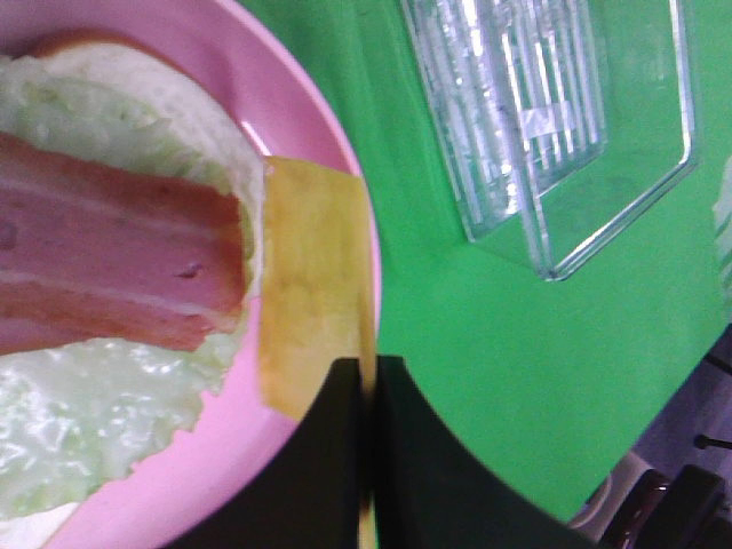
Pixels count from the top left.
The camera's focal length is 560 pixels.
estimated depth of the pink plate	6 inches.
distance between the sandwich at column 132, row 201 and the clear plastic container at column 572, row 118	9 inches.
